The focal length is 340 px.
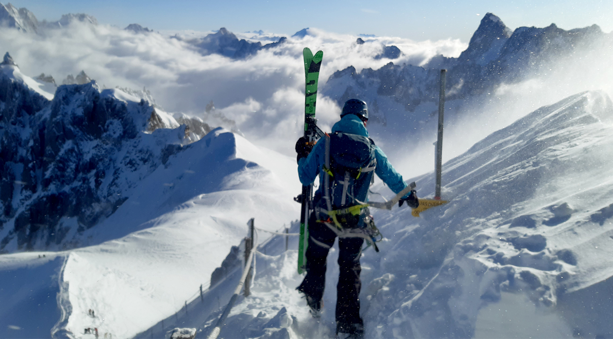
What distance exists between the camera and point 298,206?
48344 millimetres

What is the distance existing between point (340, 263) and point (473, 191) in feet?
12.0

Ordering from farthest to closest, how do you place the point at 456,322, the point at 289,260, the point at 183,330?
the point at 289,260 > the point at 456,322 > the point at 183,330

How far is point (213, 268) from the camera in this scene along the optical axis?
30719mm

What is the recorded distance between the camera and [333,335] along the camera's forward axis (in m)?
5.12

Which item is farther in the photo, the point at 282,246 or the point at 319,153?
the point at 282,246

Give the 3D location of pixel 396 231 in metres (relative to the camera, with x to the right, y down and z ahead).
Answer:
(2.11, 1.45, 7.89)

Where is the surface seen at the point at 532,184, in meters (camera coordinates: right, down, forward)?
(3.96, 0.26, 5.90)

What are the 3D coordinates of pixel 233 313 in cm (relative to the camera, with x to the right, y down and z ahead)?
(-135, 270, 627)

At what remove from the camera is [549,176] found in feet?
19.2

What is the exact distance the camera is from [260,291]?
741cm

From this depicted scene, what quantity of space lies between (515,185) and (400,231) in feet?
8.26

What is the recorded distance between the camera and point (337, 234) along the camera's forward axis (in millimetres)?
4793

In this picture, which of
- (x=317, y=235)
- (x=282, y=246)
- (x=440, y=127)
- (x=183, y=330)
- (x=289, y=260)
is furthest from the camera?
(x=282, y=246)

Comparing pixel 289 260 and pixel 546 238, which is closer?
pixel 546 238

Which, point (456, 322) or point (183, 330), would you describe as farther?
point (456, 322)

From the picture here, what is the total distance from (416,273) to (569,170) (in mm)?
3174

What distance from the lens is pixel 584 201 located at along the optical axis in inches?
188

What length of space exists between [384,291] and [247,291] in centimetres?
313

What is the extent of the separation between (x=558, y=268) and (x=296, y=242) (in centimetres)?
926

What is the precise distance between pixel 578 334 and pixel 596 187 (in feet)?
8.08

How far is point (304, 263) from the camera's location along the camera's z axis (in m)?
6.05

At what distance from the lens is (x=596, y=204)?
461 centimetres
